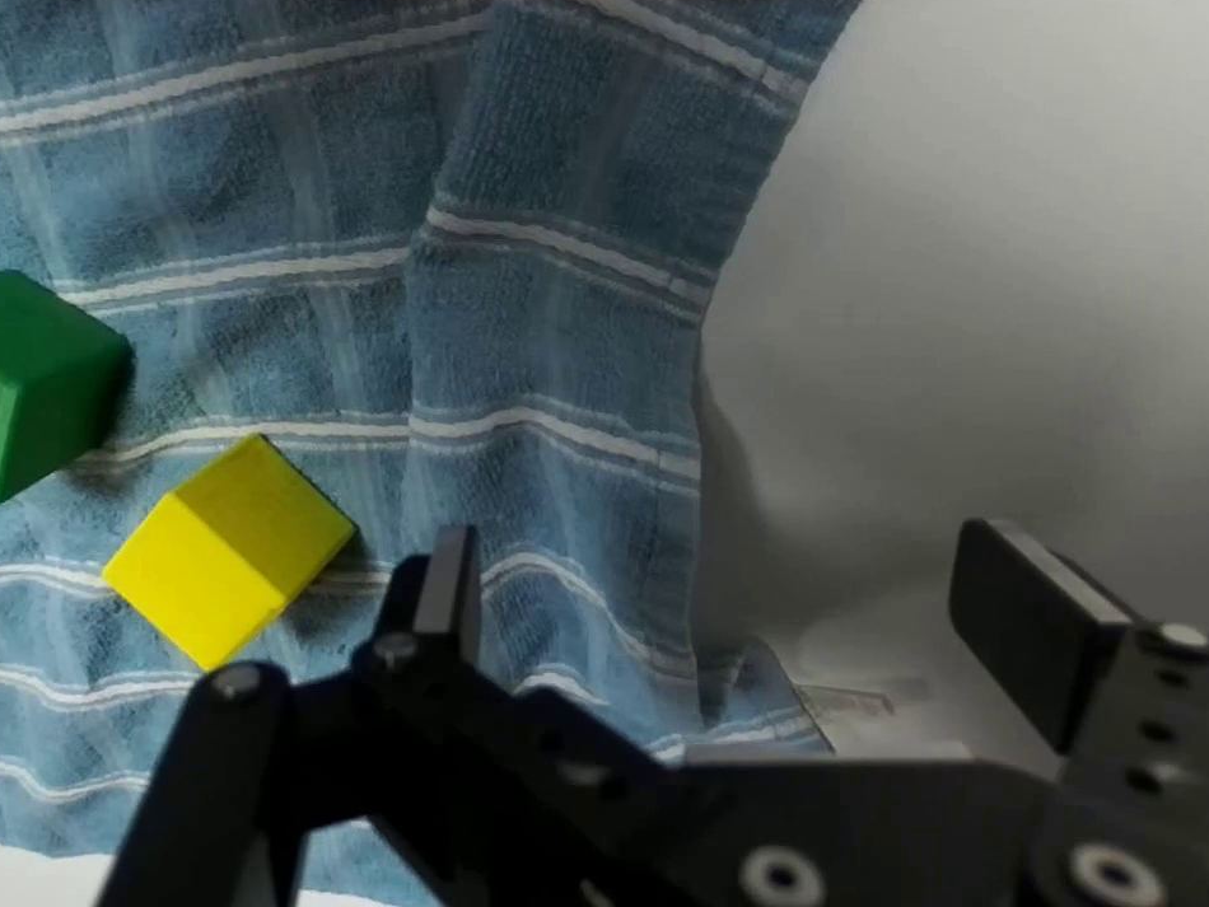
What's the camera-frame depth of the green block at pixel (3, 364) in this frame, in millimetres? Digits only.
265
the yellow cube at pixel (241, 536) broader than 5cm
Yes
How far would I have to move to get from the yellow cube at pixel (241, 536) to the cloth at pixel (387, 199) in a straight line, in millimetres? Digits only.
113
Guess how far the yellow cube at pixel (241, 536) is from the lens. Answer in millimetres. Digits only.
271
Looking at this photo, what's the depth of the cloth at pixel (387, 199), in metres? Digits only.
0.257
